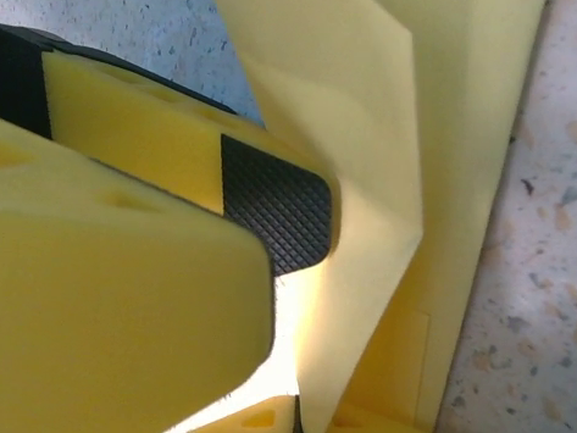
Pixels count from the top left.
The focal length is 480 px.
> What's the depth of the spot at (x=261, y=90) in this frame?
9.7 centimetres
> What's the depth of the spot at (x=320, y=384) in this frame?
8.1 centimetres
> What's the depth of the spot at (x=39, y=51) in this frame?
9.0 centimetres
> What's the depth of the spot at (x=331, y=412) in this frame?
7.6 centimetres
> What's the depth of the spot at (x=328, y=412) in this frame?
7.6 centimetres
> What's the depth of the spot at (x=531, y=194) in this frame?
6.4 centimetres
